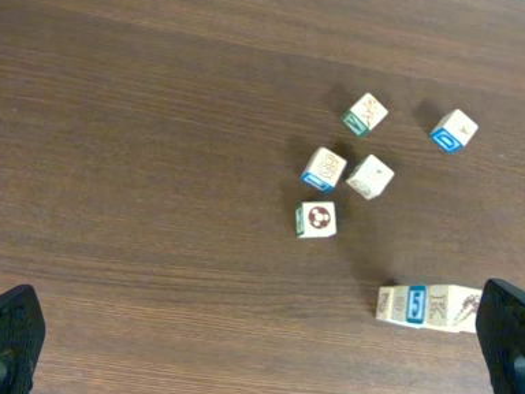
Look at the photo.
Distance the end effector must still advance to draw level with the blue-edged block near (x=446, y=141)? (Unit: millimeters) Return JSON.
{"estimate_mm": 366}
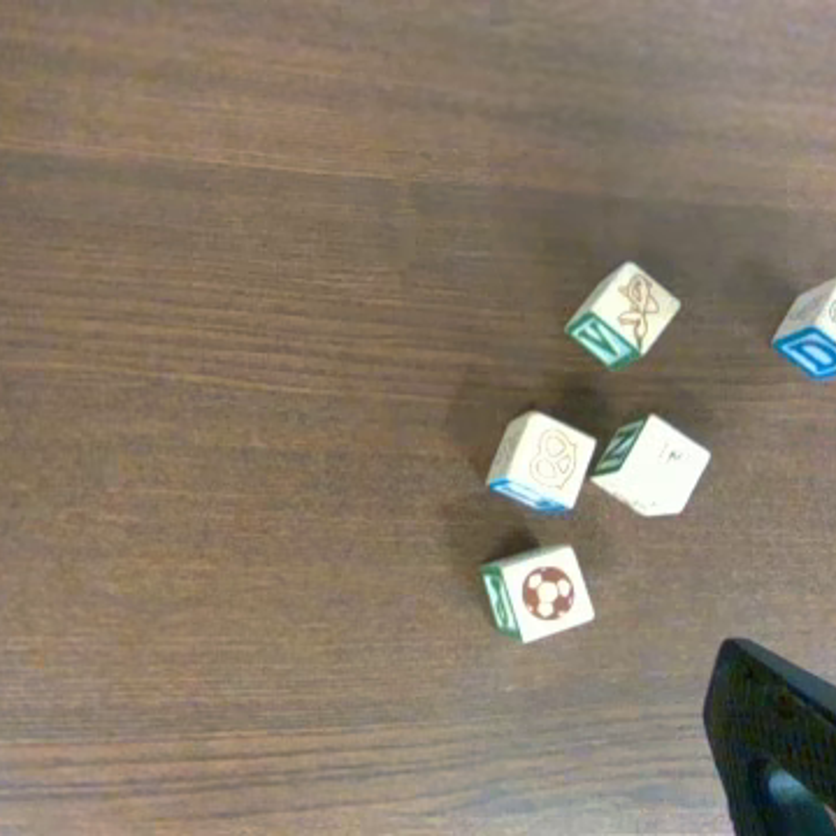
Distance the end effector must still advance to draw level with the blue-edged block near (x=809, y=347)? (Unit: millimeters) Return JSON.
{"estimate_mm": 252}
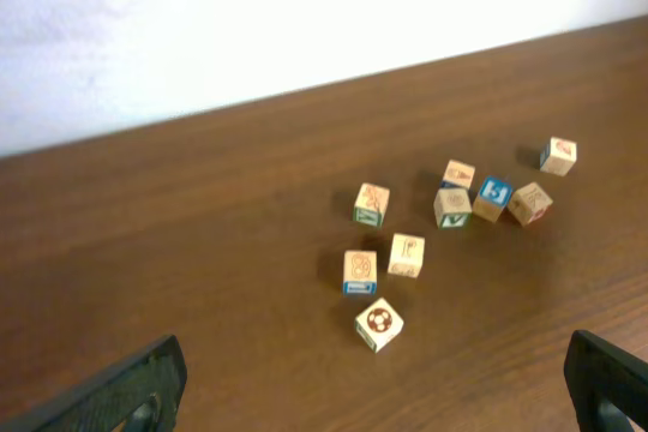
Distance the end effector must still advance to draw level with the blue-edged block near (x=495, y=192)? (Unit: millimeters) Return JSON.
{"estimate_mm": 316}
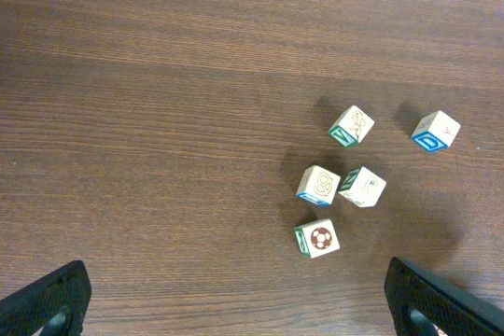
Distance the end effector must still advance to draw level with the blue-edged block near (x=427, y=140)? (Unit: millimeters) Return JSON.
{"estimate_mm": 252}
